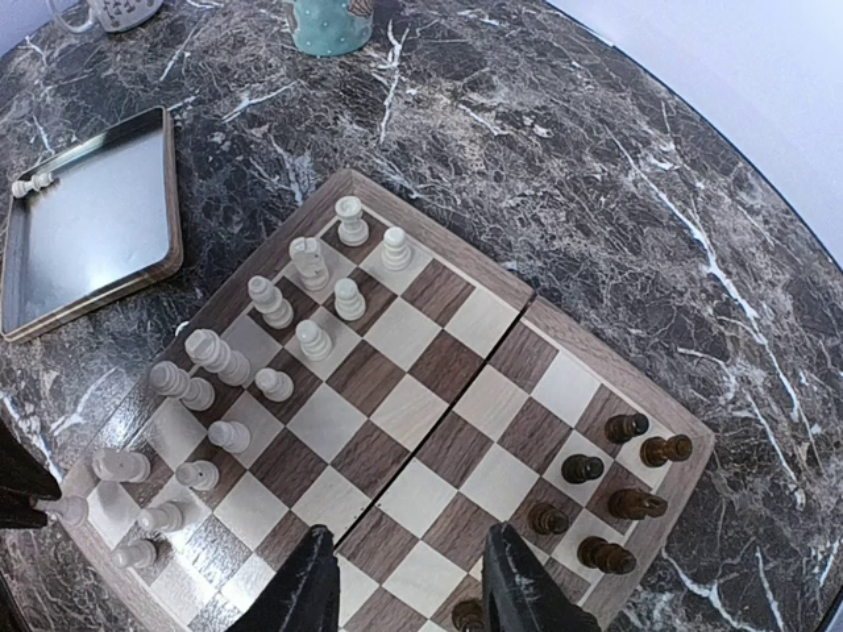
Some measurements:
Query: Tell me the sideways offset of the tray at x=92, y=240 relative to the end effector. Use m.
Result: From here, 0.24 metres left.
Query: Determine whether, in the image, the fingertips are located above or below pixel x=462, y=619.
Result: In the image, the fingertips are above pixel x=462, y=619.
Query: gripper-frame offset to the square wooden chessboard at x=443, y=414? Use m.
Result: It's 0.02 metres right, 0.05 metres down and 0.12 metres forward in the gripper's frame.
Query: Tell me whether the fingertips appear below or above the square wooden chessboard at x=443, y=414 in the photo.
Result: The fingertips appear below the square wooden chessboard at x=443, y=414 in the photo.
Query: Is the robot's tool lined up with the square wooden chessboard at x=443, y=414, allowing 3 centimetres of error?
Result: nope
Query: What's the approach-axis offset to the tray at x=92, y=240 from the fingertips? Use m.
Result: It's 0.22 metres.
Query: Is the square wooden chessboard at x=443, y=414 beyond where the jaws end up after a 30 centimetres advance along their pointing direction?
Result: nope
